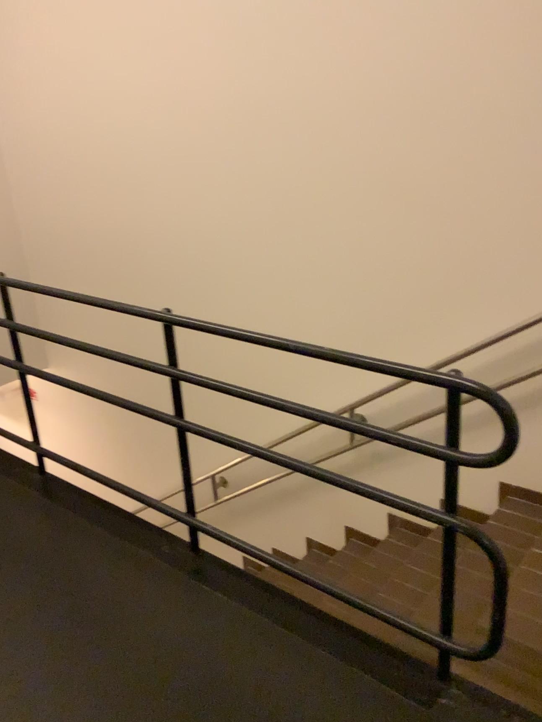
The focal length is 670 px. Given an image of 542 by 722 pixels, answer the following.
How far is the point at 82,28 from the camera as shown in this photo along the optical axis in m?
3.58

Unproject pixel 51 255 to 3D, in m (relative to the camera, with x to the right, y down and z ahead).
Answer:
(-1.47, -0.71, 4.47)

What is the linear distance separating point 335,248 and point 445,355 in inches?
26.9

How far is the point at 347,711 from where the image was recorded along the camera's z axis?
1712 mm

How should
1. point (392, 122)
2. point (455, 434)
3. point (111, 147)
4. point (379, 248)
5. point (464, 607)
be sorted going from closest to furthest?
point (455, 434)
point (464, 607)
point (392, 122)
point (379, 248)
point (111, 147)

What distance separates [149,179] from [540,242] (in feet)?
6.93

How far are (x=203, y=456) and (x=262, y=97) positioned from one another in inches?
84.5

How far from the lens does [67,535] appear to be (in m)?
2.49

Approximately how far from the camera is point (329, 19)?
265cm

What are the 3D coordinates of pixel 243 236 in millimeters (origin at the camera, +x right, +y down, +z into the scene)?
(-136, -626, 3332)

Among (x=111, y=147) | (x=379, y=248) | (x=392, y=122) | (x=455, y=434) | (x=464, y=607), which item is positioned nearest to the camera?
(x=455, y=434)

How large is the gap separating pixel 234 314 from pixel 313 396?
2.13 feet

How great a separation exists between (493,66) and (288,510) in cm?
253

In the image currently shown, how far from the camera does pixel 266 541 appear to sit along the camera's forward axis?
396cm

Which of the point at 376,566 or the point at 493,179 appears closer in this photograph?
the point at 493,179

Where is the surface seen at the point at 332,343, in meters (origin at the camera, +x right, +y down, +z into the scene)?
(0.29, -0.08, 3.17)

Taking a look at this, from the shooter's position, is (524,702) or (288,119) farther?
(288,119)

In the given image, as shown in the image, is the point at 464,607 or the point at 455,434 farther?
the point at 464,607

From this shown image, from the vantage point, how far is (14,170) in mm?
4365

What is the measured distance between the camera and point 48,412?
4550 millimetres

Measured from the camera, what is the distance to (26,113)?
4127 mm

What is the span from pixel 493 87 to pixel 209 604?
1.98 m

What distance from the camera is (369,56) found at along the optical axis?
8.44 feet
